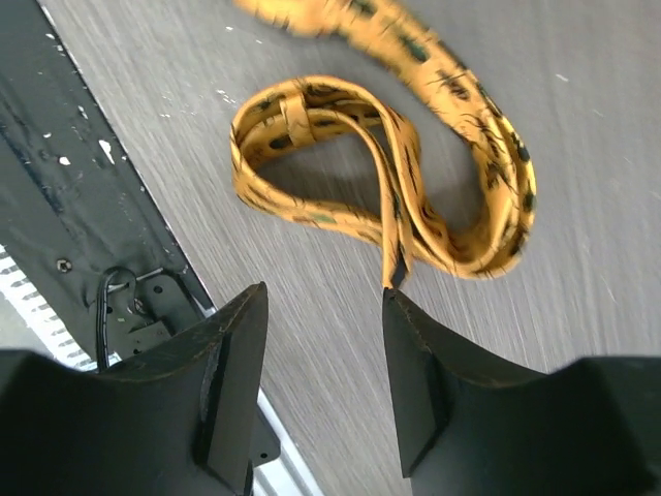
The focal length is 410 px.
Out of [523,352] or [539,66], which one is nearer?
[539,66]

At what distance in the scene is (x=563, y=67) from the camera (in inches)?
10.48

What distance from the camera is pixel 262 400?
345mm

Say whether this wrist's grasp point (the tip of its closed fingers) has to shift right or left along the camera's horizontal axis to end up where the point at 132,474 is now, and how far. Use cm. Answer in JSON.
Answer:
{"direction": "left", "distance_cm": 2.5}

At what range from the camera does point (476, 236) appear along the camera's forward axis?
0.287 meters

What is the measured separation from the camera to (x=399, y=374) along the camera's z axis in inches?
4.46

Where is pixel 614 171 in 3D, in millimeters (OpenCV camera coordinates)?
(209, -57, 297)

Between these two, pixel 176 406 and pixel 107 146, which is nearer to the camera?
pixel 176 406

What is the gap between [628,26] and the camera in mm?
260

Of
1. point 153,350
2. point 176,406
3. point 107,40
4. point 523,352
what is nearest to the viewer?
point 176,406

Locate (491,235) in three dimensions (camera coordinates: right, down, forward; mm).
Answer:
(105, -8, 266)

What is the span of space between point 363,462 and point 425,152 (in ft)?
0.960

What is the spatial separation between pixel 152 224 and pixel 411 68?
0.198 m

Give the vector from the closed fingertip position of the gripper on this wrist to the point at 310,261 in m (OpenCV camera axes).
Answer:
(-0.013, -0.007, 0.151)

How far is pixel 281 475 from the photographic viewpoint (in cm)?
38.0

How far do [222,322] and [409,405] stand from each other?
51 mm

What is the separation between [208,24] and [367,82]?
0.333ft

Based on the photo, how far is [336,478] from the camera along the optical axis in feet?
1.276

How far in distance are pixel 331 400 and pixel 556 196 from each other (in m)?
0.246

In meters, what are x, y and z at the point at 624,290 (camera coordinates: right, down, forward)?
(0.248, 0.037, 0.339)

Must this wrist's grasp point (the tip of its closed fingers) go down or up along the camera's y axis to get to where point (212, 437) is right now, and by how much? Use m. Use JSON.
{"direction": "down", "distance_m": 0.020}

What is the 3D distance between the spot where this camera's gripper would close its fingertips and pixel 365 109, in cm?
12.9

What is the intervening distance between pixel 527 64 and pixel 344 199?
149mm

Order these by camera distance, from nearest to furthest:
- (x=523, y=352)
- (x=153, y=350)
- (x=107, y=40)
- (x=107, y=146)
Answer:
(x=153, y=350) < (x=107, y=40) < (x=107, y=146) < (x=523, y=352)

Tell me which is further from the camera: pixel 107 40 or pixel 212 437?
pixel 107 40

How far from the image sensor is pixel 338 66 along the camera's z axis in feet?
0.830

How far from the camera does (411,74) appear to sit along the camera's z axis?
0.795ft
